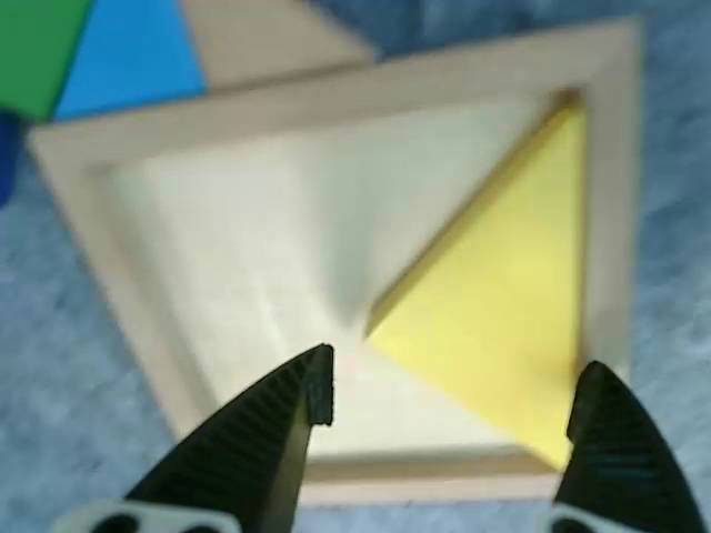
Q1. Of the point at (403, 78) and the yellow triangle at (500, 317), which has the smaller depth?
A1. The point at (403, 78).

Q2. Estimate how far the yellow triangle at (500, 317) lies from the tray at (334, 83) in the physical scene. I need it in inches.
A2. 2.5 inches.

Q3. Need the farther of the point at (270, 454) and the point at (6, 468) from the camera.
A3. The point at (6, 468).

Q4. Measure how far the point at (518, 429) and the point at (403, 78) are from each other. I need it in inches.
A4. 3.6 inches.

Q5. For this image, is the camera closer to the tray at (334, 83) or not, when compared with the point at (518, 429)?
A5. Yes.

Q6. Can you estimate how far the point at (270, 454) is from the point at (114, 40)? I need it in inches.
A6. 3.3 inches.

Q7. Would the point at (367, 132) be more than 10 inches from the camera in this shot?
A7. No.

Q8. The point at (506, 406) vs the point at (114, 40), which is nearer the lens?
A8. The point at (114, 40).

